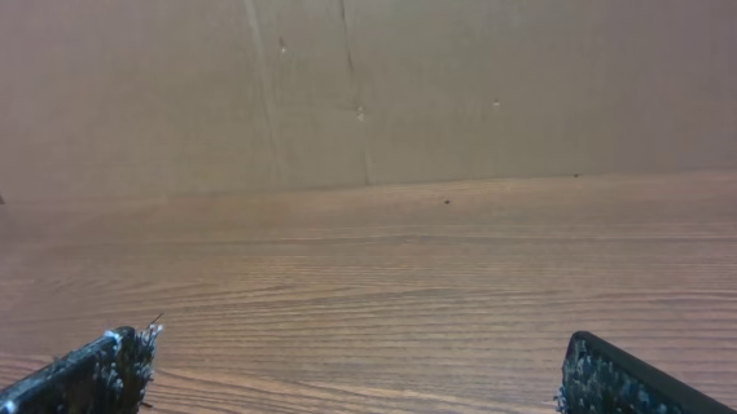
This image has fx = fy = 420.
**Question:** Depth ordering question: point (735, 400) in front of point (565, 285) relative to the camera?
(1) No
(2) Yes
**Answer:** (2) Yes

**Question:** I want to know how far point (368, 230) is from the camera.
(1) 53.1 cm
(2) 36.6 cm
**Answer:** (1) 53.1 cm

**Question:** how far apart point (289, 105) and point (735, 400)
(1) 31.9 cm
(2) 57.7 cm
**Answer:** (2) 57.7 cm

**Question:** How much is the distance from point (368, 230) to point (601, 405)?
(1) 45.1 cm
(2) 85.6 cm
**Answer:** (1) 45.1 cm

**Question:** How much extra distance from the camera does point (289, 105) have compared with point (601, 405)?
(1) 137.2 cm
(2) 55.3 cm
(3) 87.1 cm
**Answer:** (2) 55.3 cm

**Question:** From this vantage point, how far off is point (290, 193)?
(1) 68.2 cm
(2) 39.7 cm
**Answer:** (1) 68.2 cm

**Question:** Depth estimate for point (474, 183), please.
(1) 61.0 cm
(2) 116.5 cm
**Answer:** (1) 61.0 cm

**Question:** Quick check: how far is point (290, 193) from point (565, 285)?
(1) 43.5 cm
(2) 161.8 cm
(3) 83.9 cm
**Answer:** (1) 43.5 cm

